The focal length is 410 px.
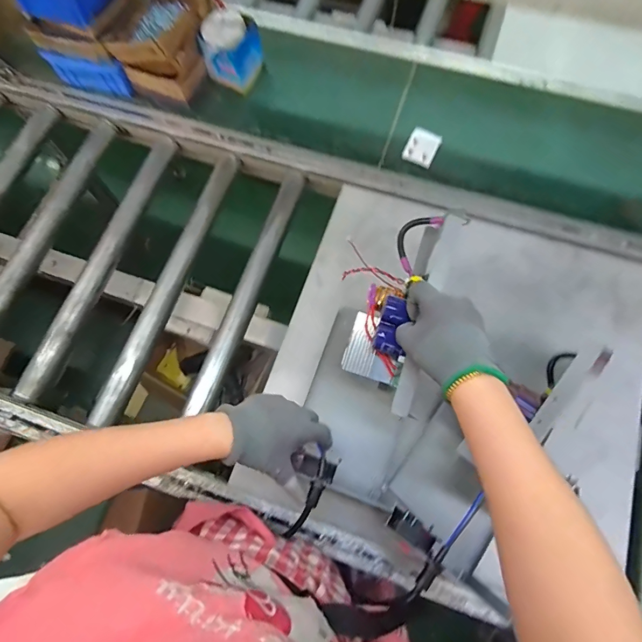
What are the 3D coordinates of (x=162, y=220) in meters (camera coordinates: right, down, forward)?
(-0.663, -0.422, 1.711)

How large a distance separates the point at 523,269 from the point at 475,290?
0.347 feet

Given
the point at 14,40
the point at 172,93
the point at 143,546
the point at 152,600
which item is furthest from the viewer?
the point at 14,40

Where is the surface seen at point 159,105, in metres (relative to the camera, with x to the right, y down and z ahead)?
(-0.350, -0.469, 0.889)

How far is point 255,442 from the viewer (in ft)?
1.429

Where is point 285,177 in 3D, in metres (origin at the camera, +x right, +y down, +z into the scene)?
(-0.075, -0.299, 0.852)

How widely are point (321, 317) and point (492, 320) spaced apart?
0.283m

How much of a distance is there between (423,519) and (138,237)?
154.1 centimetres

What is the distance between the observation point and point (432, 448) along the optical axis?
0.639 meters

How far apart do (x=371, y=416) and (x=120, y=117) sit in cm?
86.0

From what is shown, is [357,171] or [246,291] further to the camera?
[357,171]

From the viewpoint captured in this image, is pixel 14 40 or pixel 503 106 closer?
pixel 503 106

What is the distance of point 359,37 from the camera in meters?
0.968

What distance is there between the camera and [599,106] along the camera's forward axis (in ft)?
2.712

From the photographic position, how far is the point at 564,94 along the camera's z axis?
842 millimetres

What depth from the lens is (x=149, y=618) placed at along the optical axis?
23.8 centimetres

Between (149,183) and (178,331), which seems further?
(178,331)

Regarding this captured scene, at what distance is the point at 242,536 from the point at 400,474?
28.3 centimetres

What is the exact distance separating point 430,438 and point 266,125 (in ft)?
2.192

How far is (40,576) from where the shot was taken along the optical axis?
0.773ft

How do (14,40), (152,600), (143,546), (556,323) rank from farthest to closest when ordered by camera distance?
(14,40) → (556,323) → (143,546) → (152,600)

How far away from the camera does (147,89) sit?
859mm

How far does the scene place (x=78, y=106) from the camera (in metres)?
0.928
